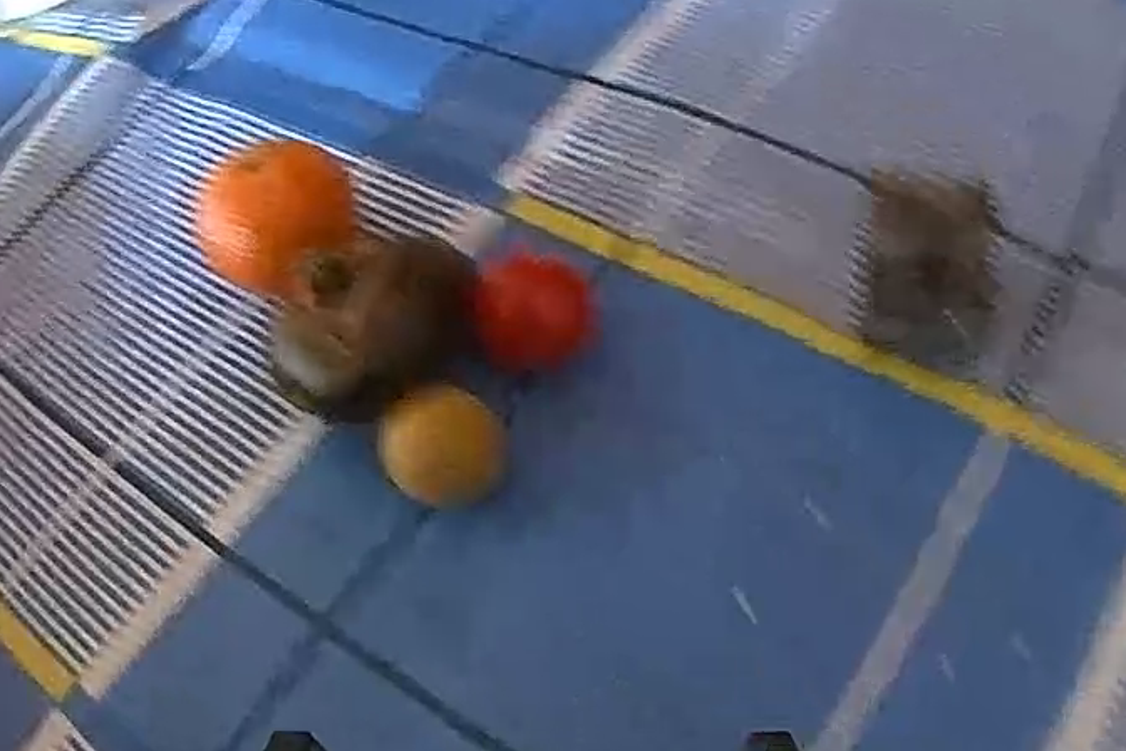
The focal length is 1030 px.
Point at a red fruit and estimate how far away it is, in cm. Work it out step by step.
Location: (535, 312)
Opposite edges: (473, 311), (593, 311)
Span in pixels = 593 - 473 = 120 px
True span ≈ 2.5 cm
Distance = focal length × true span / span in pixels = 1030 × 2.5 / 120 = 21.5 cm
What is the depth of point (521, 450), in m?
0.216
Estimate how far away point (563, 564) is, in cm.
20.1
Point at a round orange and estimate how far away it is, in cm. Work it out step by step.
Location: (275, 205)
Opposite edges: (207, 264), (336, 159)
Span in pixels = √((336 - 207)² + (264 - 159)²) = 166 px
True span ≈ 4.0 cm
Distance = focal length × true span / span in pixels = 1030 × 4.0 / 166 = 24.8 cm
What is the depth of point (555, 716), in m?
0.187
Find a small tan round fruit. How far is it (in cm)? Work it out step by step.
Location: (443, 440)
Opposite edges: (379, 445), (505, 445)
Span in pixels = 505 - 379 = 126 px
True span ≈ 2.5 cm
Distance = focal length × true span / span in pixels = 1030 × 2.5 / 126 = 20.4 cm
